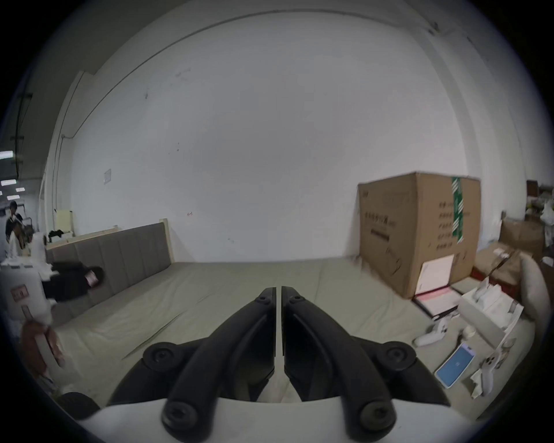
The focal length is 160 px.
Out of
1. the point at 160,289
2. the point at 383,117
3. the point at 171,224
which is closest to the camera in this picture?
the point at 160,289

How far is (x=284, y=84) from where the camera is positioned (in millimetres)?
964

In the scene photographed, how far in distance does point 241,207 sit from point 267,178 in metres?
0.272

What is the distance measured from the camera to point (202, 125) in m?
1.071

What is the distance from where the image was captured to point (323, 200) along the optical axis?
106.5 centimetres

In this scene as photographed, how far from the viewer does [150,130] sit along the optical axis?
3.675 feet

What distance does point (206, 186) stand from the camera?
44.55 inches

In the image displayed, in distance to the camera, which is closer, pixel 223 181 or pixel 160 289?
pixel 160 289

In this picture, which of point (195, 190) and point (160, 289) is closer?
point (160, 289)

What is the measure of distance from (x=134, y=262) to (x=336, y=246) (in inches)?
54.95

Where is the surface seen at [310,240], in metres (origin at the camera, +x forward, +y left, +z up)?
(1.107, -0.232, -0.133)

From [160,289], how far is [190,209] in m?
0.652

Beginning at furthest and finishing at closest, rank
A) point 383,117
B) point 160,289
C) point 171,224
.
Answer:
point 171,224 > point 383,117 > point 160,289

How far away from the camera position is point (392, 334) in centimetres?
33.7

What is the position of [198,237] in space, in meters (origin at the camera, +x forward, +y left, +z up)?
(1.190, 0.620, -0.122)

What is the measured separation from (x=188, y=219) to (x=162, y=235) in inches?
10.64

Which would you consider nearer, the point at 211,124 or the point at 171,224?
the point at 211,124

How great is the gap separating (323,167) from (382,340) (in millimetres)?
1003

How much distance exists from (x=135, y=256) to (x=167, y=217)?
475 millimetres

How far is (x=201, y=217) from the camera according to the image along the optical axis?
1.166 metres

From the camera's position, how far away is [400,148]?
3.032 feet

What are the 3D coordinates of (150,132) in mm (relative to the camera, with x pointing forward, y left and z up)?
(1123, 1226, 865)

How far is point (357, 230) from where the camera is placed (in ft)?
3.501
